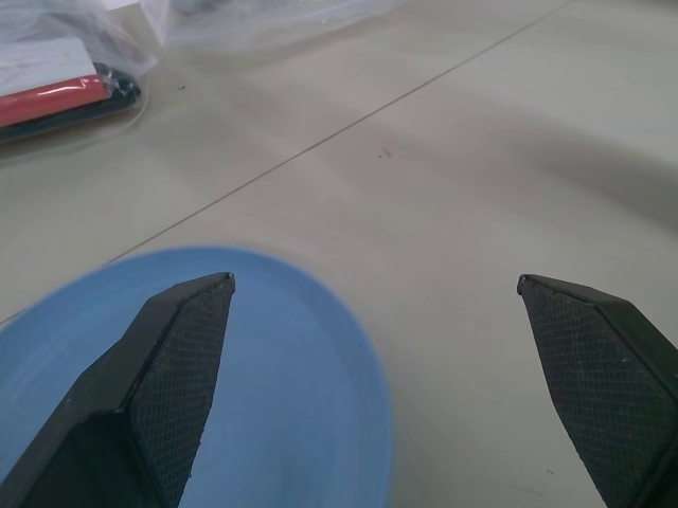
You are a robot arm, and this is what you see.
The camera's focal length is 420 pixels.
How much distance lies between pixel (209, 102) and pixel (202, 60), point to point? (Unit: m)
0.078
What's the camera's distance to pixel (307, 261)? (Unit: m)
0.258
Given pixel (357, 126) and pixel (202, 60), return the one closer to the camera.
pixel (357, 126)
